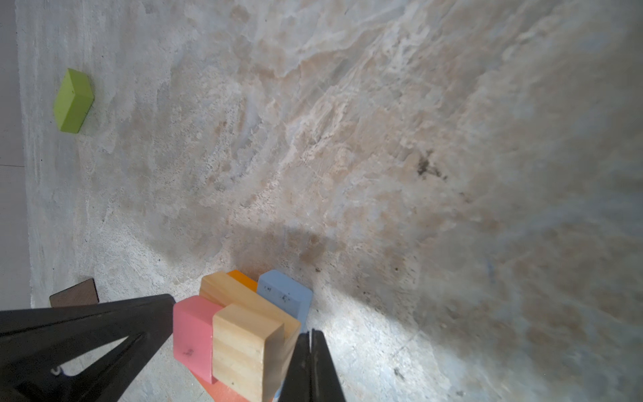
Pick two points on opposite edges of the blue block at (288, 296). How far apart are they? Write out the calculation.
Physical size ≈ 3.2 cm
Endpoints: (263, 273), (308, 313)
Size in the image = √((308 − 263)² + (313 − 273)²) = 60 px
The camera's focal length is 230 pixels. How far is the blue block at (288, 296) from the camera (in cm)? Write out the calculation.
Depth = focal length × physical size ÷ size in the image = 230 × 3.2 ÷ 60 = 12.3 cm
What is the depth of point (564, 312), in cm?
7.9
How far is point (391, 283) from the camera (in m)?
0.11
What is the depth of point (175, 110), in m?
0.17
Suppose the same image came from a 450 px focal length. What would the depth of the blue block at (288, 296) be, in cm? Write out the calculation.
Depth = focal length × physical size ÷ size in the image = 450 × 3.2 ÷ 60 = 24.0 cm
